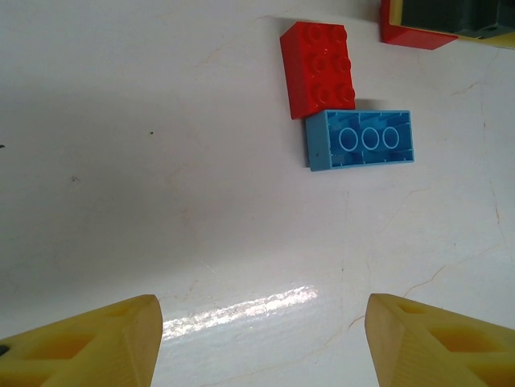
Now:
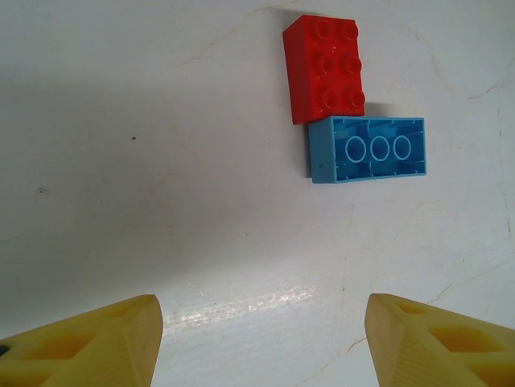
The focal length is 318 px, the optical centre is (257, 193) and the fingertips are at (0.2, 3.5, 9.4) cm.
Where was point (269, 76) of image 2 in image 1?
[269, 76]
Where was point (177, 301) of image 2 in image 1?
[191, 279]
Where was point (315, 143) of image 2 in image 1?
[312, 134]
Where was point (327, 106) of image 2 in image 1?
[321, 101]
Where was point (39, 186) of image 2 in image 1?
[71, 175]
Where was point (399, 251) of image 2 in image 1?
[393, 235]
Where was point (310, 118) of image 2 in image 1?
[306, 113]
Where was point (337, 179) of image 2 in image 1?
[332, 165]
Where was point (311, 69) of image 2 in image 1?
[306, 69]
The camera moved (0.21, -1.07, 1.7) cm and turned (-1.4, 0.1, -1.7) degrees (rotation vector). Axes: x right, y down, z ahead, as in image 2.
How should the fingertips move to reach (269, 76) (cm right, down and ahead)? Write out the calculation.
Same point in image 1: (269, 76)
Lens distortion: small
Corrected for the turn = (269, 76) rotated by (1.4, -0.1, 1.7) degrees = (272, 68)
Shift in y = 68 - 76 = -8 px, too small to triangulate
Estimated depth ~ 15.8 cm
Right of the camera = (x - centre x) * depth / focal length = (269 - 257) * 15.8 / 318 = 0.6 cm
Down from the camera = (y - centre y) * depth / focal length = (76 - 193) * 15.8 / 318 = -5.8 cm
Offset = (right, down, depth) - fingertips = (0.6, -5.8, 15.8) - (0.2, 3.5, 9.4) = (0.4, -9.3, 6.4) cm
Between the fingers? no
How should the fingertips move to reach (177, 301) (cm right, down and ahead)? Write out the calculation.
Same point in image 1: (191, 279)
Lens distortion: small
Corrected for the turn = (191, 279) rotated by (1.4, -0.1, 1.7) degrees = (188, 269)
Shift in y = 269 - 301 = -32 px
Pixels from centre = 269 - 193 = 76 px
Depth = (focal length * move down - pixels from centre * move ahead) / shift = (318 * (-1.07) - 76 * 1.7) / (-32) = (-340.26 - 129.2) / (-32) = -469.46 / (-32) = 14.7 cm
Right of the camera = (x - centre x) * depth / focal length = (177 - 257) * 14.7 / 318 = -3.7 cm
Down from the camera = (y - centre y) * depth / focal length = (301 - 193) * 14.7 / 318 = 5.0 cm
Offset = (right, down, depth) - fingertips = (-3.7, 5.0, 14.7) - (0.2, 3.5, 9.4) = (-3.9, 1.5, 5.3) cm
Between the fingers? no
